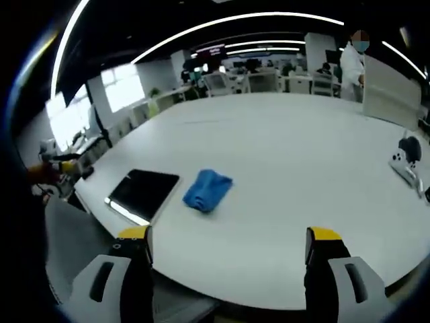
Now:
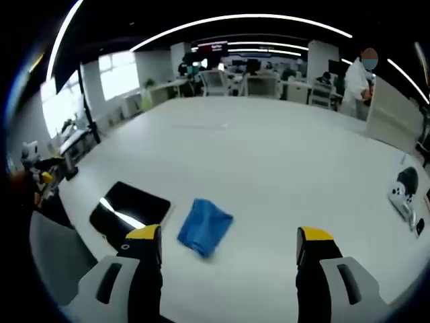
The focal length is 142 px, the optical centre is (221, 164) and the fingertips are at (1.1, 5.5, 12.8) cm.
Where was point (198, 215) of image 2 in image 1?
[202, 181]
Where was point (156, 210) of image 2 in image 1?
[166, 185]
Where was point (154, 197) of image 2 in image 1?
[164, 175]
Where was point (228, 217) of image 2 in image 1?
[228, 179]
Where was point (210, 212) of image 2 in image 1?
[212, 178]
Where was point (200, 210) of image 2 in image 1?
[204, 177]
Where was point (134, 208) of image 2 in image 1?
[147, 186]
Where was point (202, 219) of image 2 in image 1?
[205, 181]
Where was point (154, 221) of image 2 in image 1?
[164, 192]
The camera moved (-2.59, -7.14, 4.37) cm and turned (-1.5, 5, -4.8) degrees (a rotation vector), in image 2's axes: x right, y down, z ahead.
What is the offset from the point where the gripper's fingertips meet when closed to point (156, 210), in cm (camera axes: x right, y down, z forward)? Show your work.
In image 1: (166, 185)
Lens distortion: too large to triangulate
Depth ≈ 26.4 cm
Right of the camera ≈ -13.6 cm
Down from the camera ≈ 9.7 cm
From the fingertips = (right, down, depth) - fingertips = (-13.6, 9.7, 26.4) - (1.1, 5.5, 12.8) = (-14.7, 4.2, 13.6) cm
Would the fingertips close on that exact spot? no
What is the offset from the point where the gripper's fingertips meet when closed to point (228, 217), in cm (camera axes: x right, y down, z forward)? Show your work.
In image 1: (228, 179)
Lens distortion: small
With the camera's turn undone = (228, 179) rotated by (1.5, -5, 4.8) degrees = (214, 175)
Parallax in y = 175 - 217 = -42 px
Pixels from centre = 175 - 164 = 11 px
Depth = (focal length · move down - pixels from centre · move ahead) / parallax = (142 · (-7.14) - 11 · 4.37) / (-42) = (-1013.88 - 48.07) / (-42) = -1061.95 / (-42) = 25.3 cm
Right of the camera ≈ 1.2 cm
Down from the camera ≈ 9.8 cm
From the fingertips = (right, down, depth) - fingertips = (1.2, 9.8, 25.3) - (1.1, 5.5, 12.8) = (0.1, 4.3, 12.5) cm
Would the fingertips close on that exact spot? no
